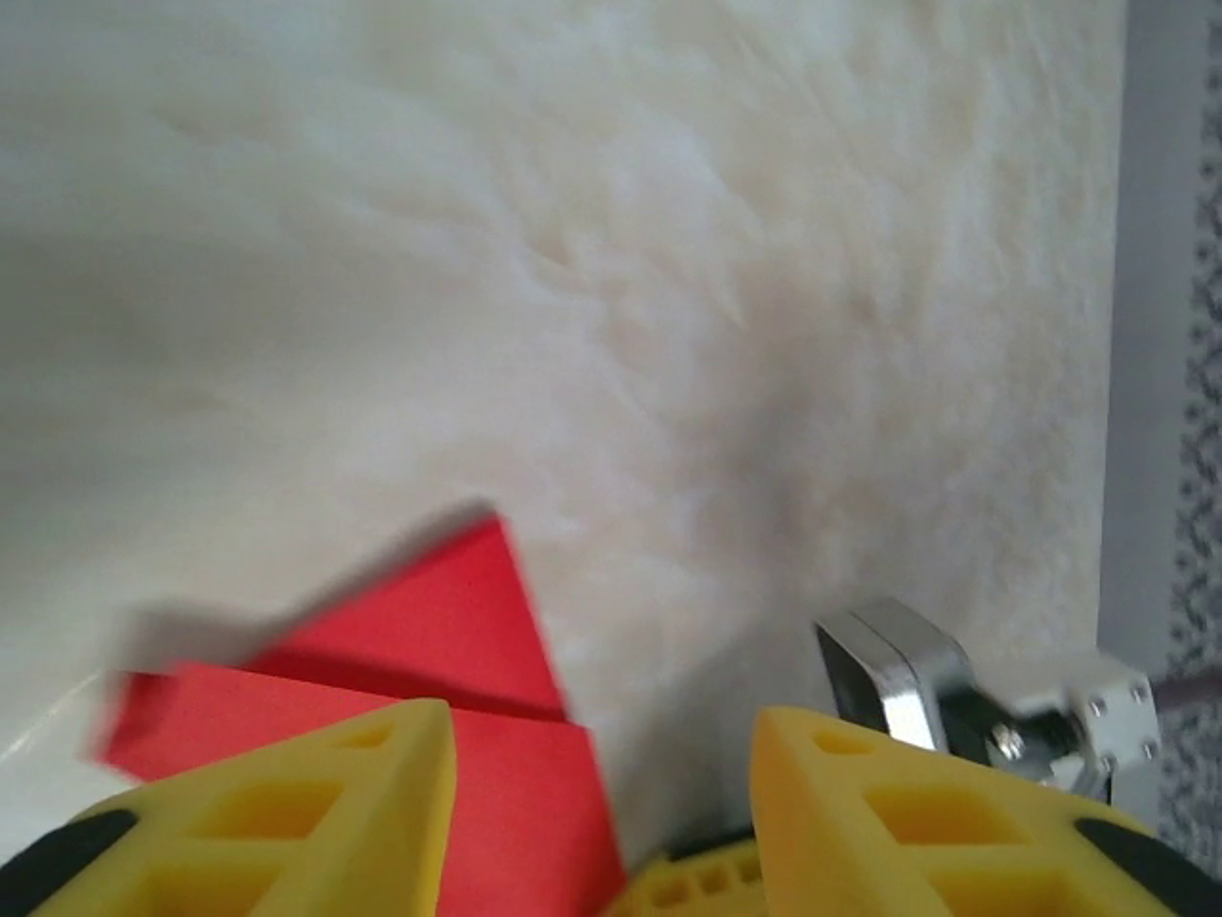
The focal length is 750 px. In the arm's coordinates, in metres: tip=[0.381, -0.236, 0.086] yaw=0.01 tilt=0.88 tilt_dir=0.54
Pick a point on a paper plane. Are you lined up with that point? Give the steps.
Paper plane: at (421, 640)
Going straight down, the gripper lands at: (341, 631)
Offset right in the image ≈ 0.017 m
Offset up in the image ≈ -0.005 m
Image right, in the arm's axes = (cos(yaw), sin(yaw)) = (cos(0.01), sin(0.01)) = (1.000, 0.010)
Image up, in the arm's axes = (-sin(yaw), cos(yaw)) = (-0.010, 1.000)
Move = offset right · image right + offset up · image up = 0.017 · (1.000, 0.010) + (-0.005) · (-0.010, 1.000) = (0.017, -0.005) m
Target = tip + move = (0.381, -0.236) + (0.017, -0.005) = (0.398, -0.241) m
Distance to move = √(0.017² + (-0.005)²) = 0.018 m
Lined up (within 0.02 m)? 0.018 < 0.02, so yes
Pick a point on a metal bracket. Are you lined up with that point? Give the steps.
Metal bracket: at (898, 669)
Going straight down, the gripper lands at: (341, 631)
Offset right in the image ≈ 0.104 m
Offset up in the image ≈ -0.017 m
Image right, in the arm's axes = (cos(yaw), sin(yaw)) = (cos(0.01), sin(0.01)) = (1.000, 0.010)
Image up, in the arm's axes = (-sin(yaw), cos(yaw)) = (-0.010, 1.000)
Move = offset right · image right + offset up · image up = 0.104 · (1.000, 0.010) + (-0.017) · (-0.010, 1.000) = (0.104, -0.016) m
Target = tip + move = (0.381, -0.236) + (0.104, -0.016) = (0.485, -0.252) m
Distance to move = √(0.104² + (-0.016)²) = 0.105 m
Lined up (within 0.02 m)? 0.105 ≥ 0.02, so no
